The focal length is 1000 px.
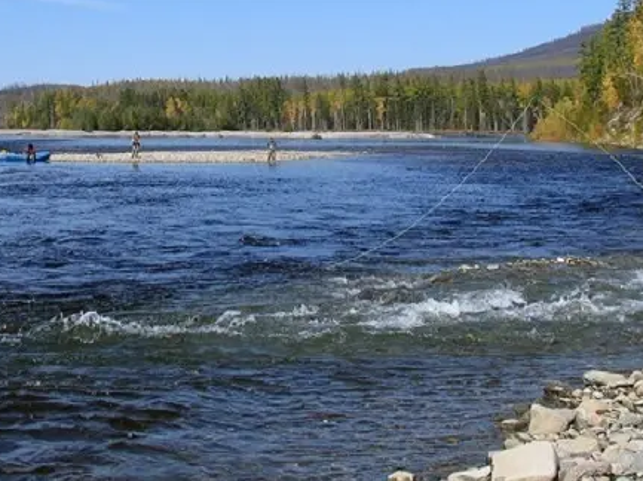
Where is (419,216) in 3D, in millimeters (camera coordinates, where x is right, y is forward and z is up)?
(3154, 32003, 786)

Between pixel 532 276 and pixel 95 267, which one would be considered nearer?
pixel 532 276

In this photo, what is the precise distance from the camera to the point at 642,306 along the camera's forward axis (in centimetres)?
1540

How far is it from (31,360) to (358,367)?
420 centimetres

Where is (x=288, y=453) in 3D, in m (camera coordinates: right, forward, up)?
(-0.29, 9.35, -1.95)

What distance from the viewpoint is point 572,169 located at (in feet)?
194

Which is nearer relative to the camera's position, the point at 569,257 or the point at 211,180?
the point at 569,257

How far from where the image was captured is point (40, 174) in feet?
214

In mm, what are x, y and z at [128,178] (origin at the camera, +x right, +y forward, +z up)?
(-11183, 59614, 3631)

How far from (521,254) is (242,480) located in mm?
14522

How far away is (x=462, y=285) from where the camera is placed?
17.9 metres

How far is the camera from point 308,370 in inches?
488

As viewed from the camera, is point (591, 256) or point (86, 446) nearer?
point (86, 446)

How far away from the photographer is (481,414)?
33.6 feet

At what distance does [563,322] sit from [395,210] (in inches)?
792

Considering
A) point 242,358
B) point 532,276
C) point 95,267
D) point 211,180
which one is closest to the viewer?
point 242,358

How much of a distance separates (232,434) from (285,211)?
2505 centimetres

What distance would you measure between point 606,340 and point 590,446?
547cm

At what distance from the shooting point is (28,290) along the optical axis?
18881 mm

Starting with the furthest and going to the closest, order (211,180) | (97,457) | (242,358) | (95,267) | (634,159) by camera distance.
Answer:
(634,159) > (211,180) > (95,267) > (242,358) > (97,457)

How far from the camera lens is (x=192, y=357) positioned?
43.3ft

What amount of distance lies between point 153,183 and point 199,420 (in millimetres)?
45018

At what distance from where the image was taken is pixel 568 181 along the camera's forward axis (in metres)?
48.0
